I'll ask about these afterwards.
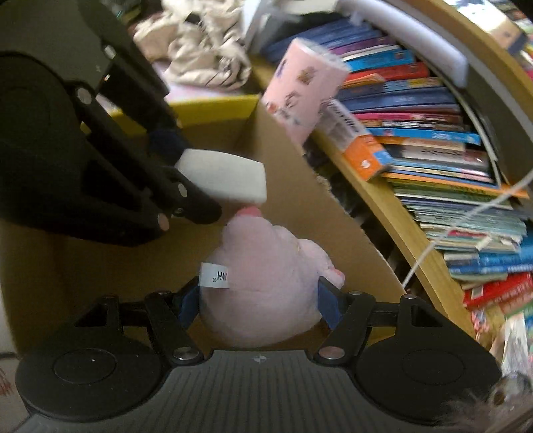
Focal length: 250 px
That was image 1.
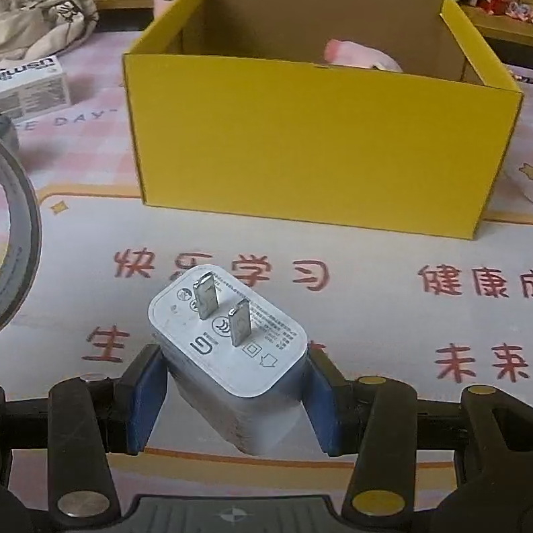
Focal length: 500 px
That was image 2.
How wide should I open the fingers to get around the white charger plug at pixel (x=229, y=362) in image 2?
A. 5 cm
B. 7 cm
A. 5 cm
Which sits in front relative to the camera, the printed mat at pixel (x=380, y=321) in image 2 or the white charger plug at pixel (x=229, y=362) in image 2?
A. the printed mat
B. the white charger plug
B. the white charger plug
